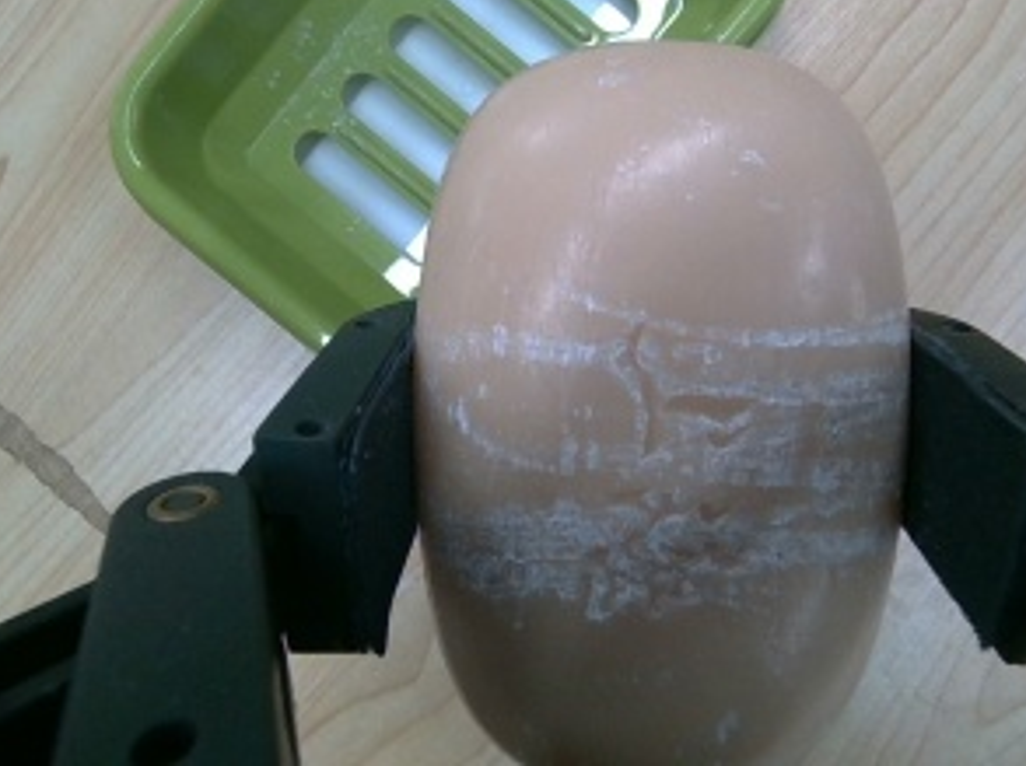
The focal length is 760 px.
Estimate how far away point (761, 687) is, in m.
0.078
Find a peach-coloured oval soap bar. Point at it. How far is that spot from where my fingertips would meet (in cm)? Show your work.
Where the fingertips would meet: pixel (643, 390), depth ~ 11.2 cm
Peach-coloured oval soap bar: pixel (663, 323), depth ~ 7.2 cm
Forward = object depth - fingertip depth = 7.2 - 11.2 = -4.0 cm
Right of the fingertips ~ -0.2 cm
Down from the fingertips ~ -0.9 cm
Total distance = sqrt(forward**2 + right**2 + down**2) = sqrt((-4.0)**2 + (-0.2)**2 + (-0.9)**2) = 4.1 cm
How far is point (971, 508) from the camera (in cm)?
7.7
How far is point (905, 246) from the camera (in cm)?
18.5
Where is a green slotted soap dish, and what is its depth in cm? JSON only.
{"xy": [313, 75], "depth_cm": 16.9}
